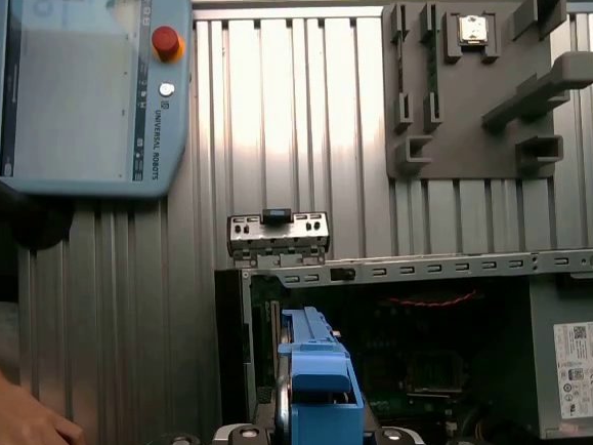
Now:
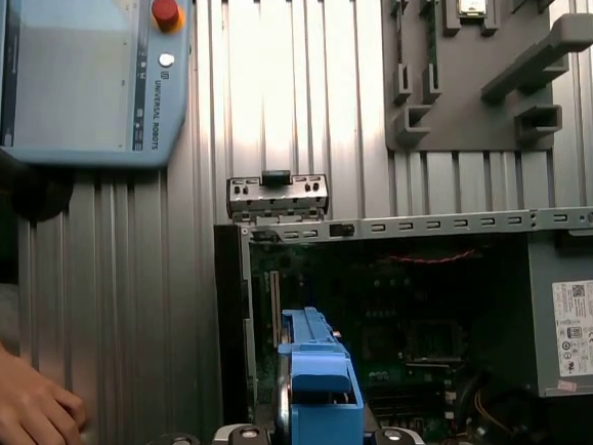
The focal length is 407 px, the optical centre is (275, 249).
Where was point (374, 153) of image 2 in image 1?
[374, 178]
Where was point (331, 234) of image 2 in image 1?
[332, 278]
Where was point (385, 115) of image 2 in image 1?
[386, 141]
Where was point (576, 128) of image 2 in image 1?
[577, 158]
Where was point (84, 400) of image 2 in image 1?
[84, 428]
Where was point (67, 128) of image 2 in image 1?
[67, 158]
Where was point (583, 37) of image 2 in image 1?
[584, 76]
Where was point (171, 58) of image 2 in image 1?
[171, 88]
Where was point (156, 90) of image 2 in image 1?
[156, 120]
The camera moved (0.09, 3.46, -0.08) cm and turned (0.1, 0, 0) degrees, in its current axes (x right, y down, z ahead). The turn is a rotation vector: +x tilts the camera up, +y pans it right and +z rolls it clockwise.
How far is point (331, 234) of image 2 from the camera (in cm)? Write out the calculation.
Match in image 1: (332, 278)
Lens distortion: small
Corrected for the turn = (332, 278) rotated by (-0.1, 0, 0) degrees = (332, 279)
Disparity in y = 279 - 234 = 45 px
Pixels from centre = 279 - 249 = 30 px
Depth = (focal length * move down - pixels from centre * move ahead) / disparity = (407 * 3.46 - 30 * (-0.08)) / 45 = (1408.22 - (-2.4)) / 45 = 1410.62 / 45 = 31.3 cm
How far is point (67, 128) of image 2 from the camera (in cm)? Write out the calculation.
Match in image 1: (67, 158)
Lens distortion: small
Corrected for the turn = (67, 158) rotated by (-0.1, 0, 0) degrees = (67, 159)
Disparity in y = 159 - 128 = 31 px
Pixels from centre = 159 - 249 = -90 px
Depth = (focal length * move down - pixels from centre * move ahead) / disparity = (407 * 3.46 - (-90) * (-0.08)) / 31 = (1408.22 - 7.2) / 31 = 1401.02 / 31 = 45.2 cm
